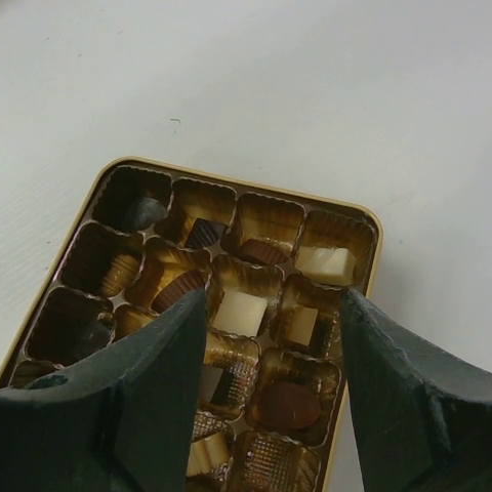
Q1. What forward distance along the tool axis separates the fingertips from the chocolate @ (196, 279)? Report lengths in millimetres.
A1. Around 73 millimetres to go.

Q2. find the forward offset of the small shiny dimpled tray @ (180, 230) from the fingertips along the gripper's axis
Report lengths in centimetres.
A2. Estimated 11.0 centimetres.

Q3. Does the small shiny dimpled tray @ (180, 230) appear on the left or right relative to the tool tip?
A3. I'm going with left.

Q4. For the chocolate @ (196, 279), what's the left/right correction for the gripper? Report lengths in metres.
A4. Roughly 0.047 metres to the left for the chocolate @ (196, 279).

